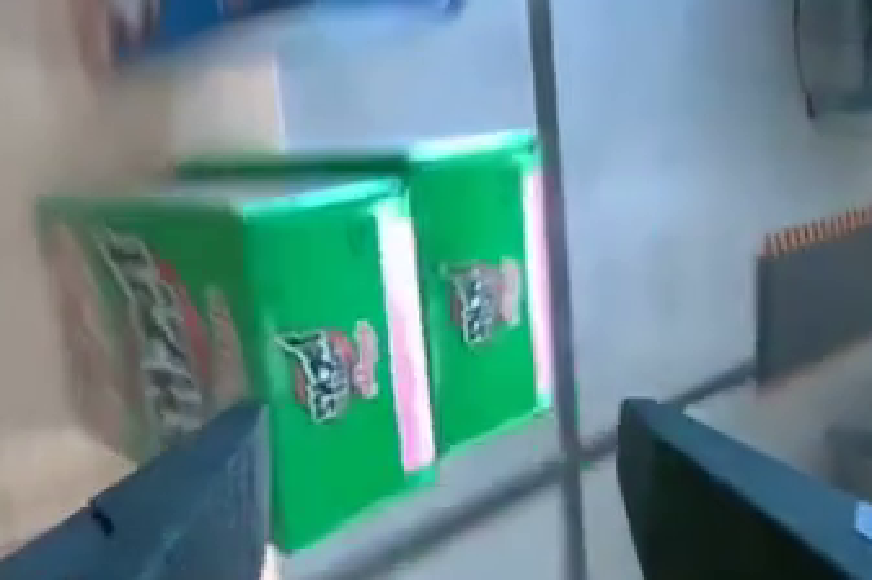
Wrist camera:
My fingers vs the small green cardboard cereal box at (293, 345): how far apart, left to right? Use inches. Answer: Left: 1.1 inches.
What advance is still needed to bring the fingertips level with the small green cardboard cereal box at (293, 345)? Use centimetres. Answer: 5.1 centimetres.
